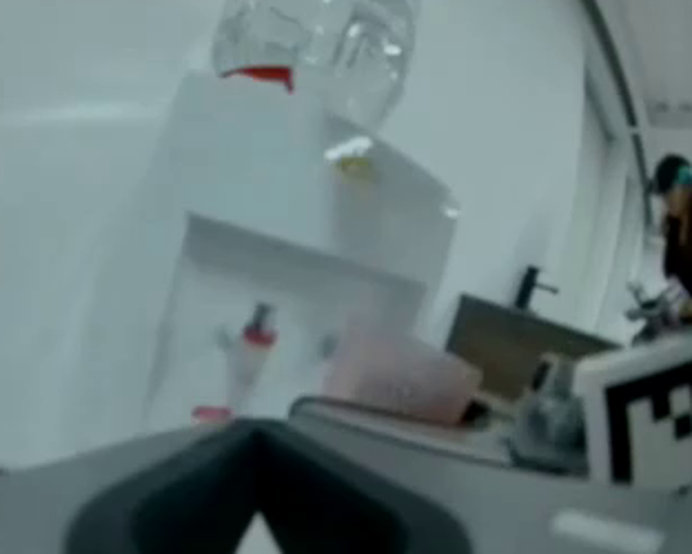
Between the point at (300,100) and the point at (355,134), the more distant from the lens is the point at (355,134).
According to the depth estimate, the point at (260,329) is 22.1 centimeters from the camera.
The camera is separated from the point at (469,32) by 95.0 centimeters.
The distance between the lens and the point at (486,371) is 101.6 centimeters.
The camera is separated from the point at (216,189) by 19.9 centimeters.
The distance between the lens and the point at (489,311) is 105.1 centimeters.
